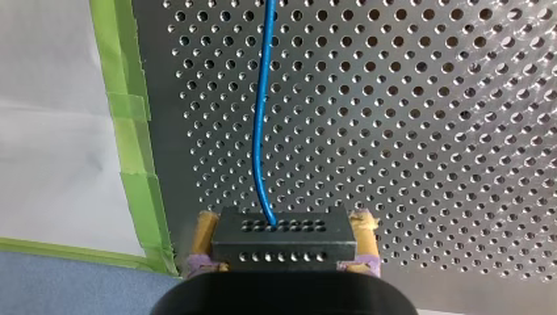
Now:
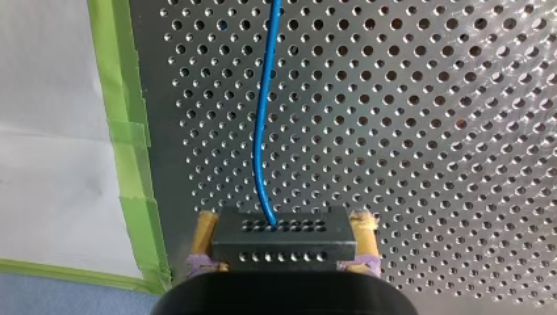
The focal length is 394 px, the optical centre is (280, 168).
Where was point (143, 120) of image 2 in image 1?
[143, 92]
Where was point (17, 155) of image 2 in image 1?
[16, 131]
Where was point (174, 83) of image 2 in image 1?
[173, 52]
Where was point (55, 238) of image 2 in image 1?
[57, 216]
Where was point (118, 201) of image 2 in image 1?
[119, 177]
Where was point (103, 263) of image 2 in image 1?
[105, 241]
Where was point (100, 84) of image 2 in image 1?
[98, 55]
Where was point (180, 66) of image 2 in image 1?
[180, 34]
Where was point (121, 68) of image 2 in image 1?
[119, 38]
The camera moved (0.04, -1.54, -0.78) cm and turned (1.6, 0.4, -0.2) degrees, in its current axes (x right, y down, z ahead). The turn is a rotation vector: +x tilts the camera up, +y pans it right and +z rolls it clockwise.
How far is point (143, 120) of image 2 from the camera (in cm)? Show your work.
Match in image 1: (143, 92)
Lens distortion: small
Corrected for the turn = (143, 92) rotated by (-1.6, -0.4, 0.2) degrees = (141, 103)
Parallax in y = 103 - 120 = -17 px
Pixels from centre = 103 - 168 = -65 px
Depth = (focal length · move down - pixels from centre · move ahead) / parallax = (394 · (-1.54) - (-65) · (-0.78)) / (-17) = (-606.76 - 50.7) / (-17) = -657.46 / (-17) = 38.7 cm
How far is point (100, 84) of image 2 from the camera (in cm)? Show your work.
Match in image 1: (98, 55)
Lens distortion: small
Corrected for the turn = (98, 55) rotated by (-1.6, -0.4, 0.2) degrees = (96, 66)
Parallax in y = 66 - 84 = -18 px
Pixels from centre = 66 - 168 = -102 px
Depth = (focal length · move down - pixels from centre · move ahead) / parallax = (394 · (-1.54) - (-102) · (-0.78)) / (-18) = (-606.76 - 79.56) / (-18) = -686.32 / (-18) = 38.1 cm
